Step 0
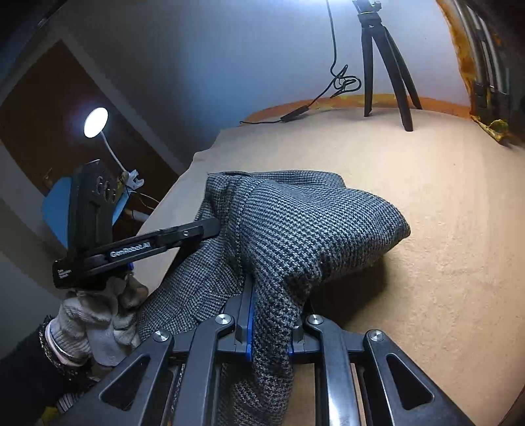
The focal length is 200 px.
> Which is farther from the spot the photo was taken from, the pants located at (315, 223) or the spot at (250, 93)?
the spot at (250, 93)
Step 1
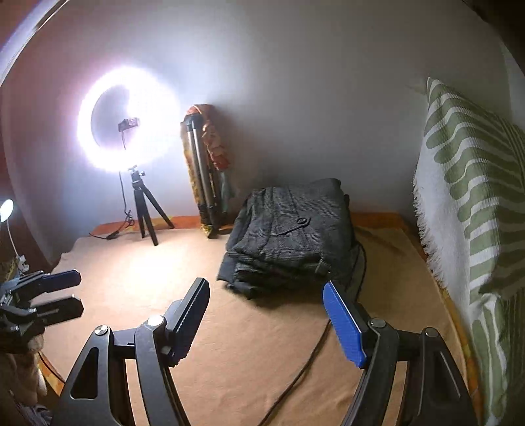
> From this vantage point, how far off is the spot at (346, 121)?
41.2 cm
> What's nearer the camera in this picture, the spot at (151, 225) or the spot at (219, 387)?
the spot at (219, 387)
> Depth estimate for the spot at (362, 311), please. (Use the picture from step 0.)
13.2 cm
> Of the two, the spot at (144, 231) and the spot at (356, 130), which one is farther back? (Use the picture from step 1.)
the spot at (144, 231)
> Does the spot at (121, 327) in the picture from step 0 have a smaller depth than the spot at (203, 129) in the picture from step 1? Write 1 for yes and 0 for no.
1
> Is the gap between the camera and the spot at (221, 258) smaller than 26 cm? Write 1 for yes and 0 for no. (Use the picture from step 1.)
0
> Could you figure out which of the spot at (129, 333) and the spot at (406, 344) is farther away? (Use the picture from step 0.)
the spot at (129, 333)
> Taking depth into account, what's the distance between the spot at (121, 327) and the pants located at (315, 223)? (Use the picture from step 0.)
20.3 cm
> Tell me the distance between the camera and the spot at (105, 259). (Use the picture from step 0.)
11.8 cm
